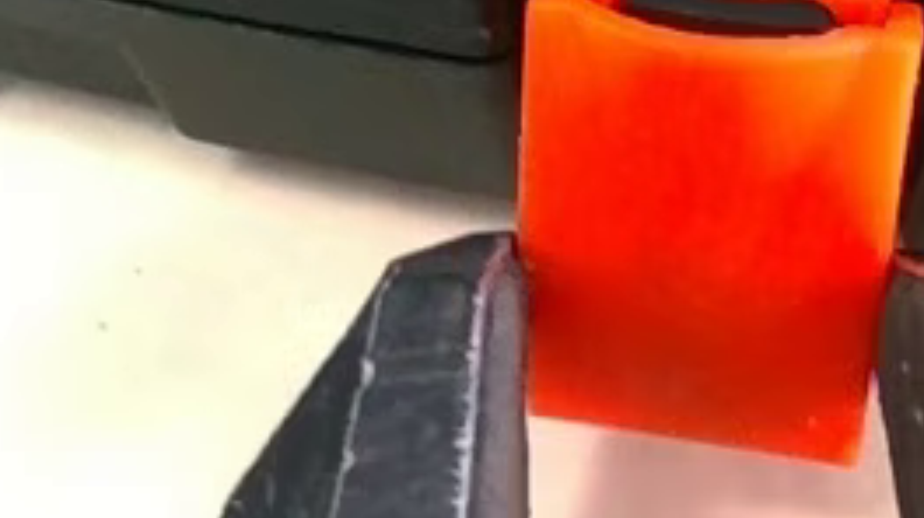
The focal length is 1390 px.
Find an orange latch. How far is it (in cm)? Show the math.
Pixel: (715, 218)
Endpoints: (521, 169), (898, 223)
Size in pixels = √((898 - 521)² + (223 - 169)²) = 381 px
Real size ≈ 2.8 cm
Depth = focal length · real size / size in pixels = 1390 · 2.8 / 381 = 10.2 cm
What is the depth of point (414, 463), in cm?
7.1
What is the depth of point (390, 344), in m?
0.085
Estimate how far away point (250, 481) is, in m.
0.073
